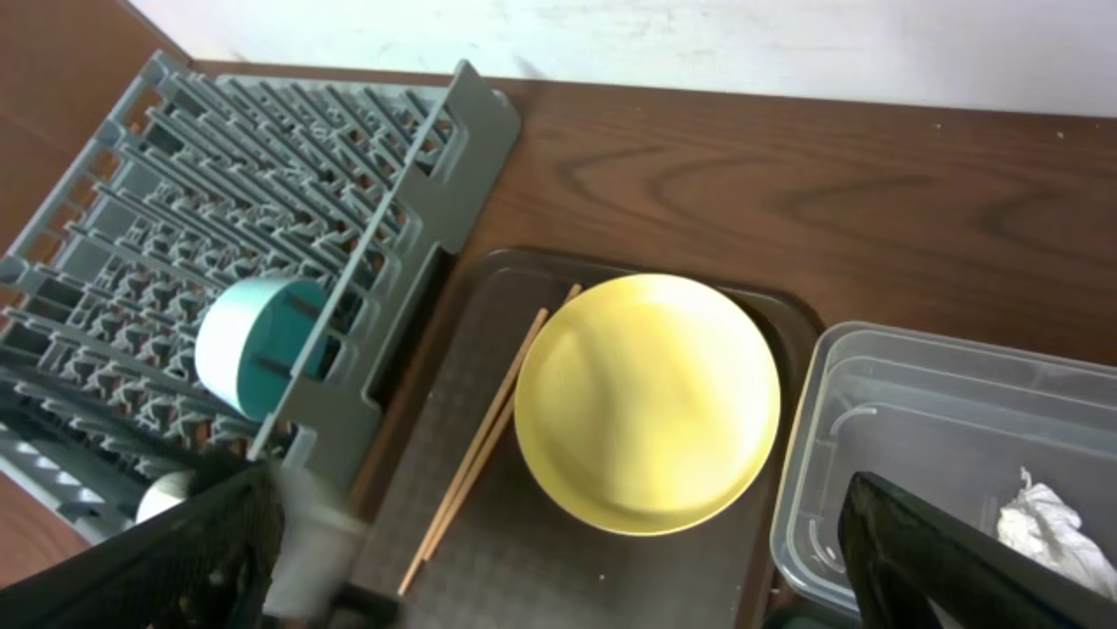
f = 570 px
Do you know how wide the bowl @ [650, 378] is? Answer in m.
0.184 meters
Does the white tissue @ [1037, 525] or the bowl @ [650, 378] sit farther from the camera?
the bowl
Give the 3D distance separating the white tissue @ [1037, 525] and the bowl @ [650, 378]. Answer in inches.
9.0 inches
